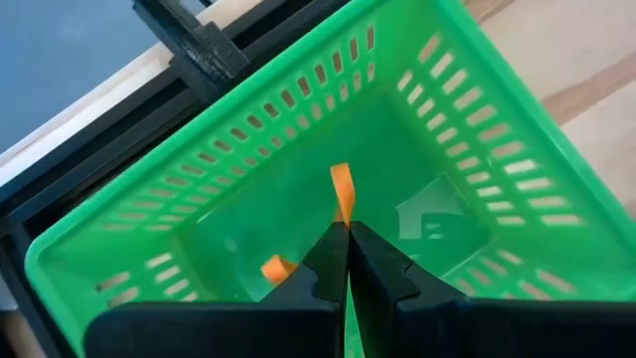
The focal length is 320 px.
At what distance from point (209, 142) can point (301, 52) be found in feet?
0.133

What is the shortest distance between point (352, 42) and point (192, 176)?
73 millimetres

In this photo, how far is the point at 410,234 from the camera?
0.472 feet

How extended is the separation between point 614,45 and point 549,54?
2.7 cm

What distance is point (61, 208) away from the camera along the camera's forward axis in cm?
14.4

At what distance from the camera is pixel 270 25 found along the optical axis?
141mm

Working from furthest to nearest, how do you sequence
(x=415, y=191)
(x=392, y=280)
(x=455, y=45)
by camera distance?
(x=415, y=191), (x=455, y=45), (x=392, y=280)

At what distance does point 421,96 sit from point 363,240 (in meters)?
0.069

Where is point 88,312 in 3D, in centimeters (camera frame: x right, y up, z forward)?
(-7.4, -4.2, 10.2)

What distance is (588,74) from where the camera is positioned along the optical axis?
14.1cm

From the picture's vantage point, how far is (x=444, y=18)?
0.303ft

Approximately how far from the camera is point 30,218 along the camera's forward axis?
14.0 centimetres

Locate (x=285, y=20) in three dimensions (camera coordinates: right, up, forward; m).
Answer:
(-0.015, 0.070, 0.138)

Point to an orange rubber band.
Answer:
(341, 192)

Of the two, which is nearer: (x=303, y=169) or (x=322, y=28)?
(x=322, y=28)

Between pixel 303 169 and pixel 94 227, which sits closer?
pixel 94 227

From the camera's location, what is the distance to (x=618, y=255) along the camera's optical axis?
8.7 cm

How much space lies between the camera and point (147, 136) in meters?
0.139
